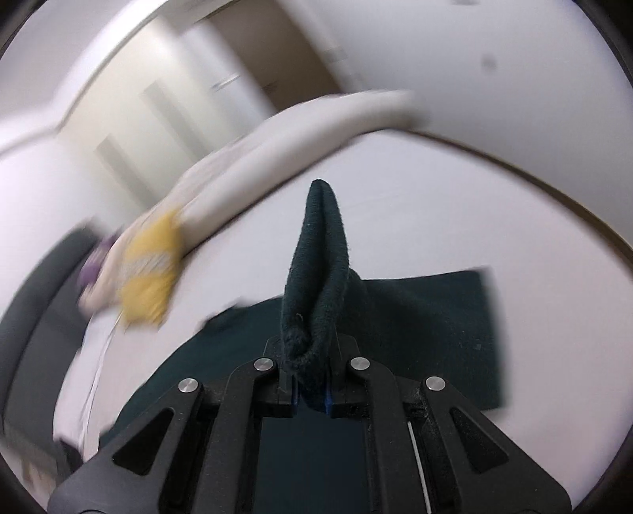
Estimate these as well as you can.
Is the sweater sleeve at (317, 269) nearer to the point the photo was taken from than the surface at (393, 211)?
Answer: Yes.
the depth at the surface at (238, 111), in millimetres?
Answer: About 1906 mm.
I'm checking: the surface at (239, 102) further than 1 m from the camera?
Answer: Yes.
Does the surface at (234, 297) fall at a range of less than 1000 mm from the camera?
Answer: Yes.
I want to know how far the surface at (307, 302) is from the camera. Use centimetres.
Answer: About 9.2 cm.
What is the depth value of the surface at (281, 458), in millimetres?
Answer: About 220 mm.
